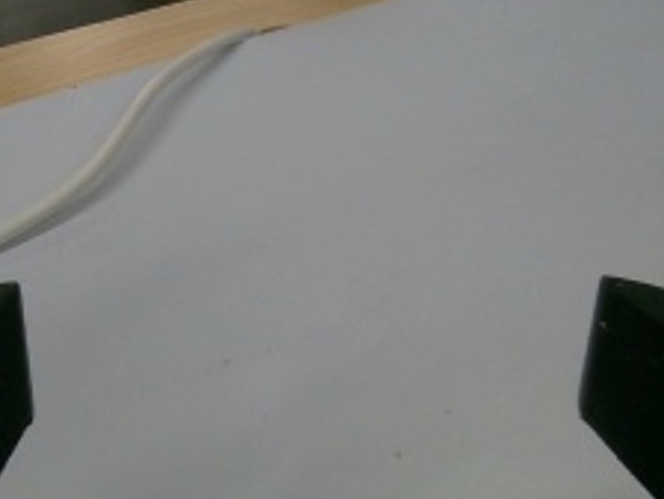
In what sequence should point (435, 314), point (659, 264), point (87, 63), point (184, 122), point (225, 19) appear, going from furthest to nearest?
point (225, 19) > point (87, 63) > point (184, 122) > point (659, 264) > point (435, 314)

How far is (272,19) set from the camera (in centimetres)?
40.6

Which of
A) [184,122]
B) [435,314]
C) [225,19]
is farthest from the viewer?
[225,19]

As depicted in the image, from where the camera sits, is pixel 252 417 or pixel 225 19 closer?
pixel 252 417

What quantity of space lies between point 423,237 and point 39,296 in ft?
0.47

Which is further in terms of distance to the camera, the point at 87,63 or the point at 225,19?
the point at 225,19

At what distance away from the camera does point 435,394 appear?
0.20 meters

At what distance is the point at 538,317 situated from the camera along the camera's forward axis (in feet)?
0.76

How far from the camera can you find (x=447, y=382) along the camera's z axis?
0.671 ft

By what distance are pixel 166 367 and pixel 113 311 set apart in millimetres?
29

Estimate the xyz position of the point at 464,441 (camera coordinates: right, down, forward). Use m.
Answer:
(0.038, 0.056, 0.191)

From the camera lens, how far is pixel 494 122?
0.32m

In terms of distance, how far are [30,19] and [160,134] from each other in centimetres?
155.6

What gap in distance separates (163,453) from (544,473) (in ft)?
0.35

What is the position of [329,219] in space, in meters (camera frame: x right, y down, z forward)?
(-0.002, -0.011, 0.252)

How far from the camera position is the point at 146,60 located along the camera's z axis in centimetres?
35.6

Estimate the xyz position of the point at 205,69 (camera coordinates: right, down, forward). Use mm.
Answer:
(-64, -91, 321)

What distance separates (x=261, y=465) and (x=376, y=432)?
1.39 inches

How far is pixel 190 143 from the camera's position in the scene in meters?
0.28

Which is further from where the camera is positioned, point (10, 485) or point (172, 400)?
point (172, 400)

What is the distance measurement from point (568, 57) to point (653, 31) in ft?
0.24

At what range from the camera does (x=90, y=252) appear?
8.70 inches

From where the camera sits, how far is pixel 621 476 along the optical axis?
0.19m
